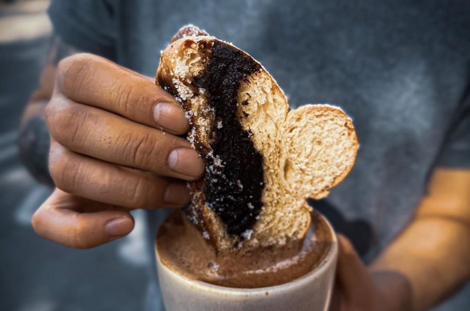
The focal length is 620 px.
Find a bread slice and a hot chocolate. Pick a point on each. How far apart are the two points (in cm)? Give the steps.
Bread slice: pixel (252, 146), depth ~ 26.2 cm
Hot chocolate: pixel (241, 262), depth ~ 27.1 cm
Offset across the image ~ 5.1 cm
Depth offset = 27.1 - 26.2 = 0.9 cm
Straight-line distance = sqrt(offset across the image**2 + depth offset**2) = sqrt(5.1**2 + 0.9**2) = 5.2 cm
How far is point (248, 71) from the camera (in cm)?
24.8
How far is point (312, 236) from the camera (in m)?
0.289
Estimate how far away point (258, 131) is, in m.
0.261
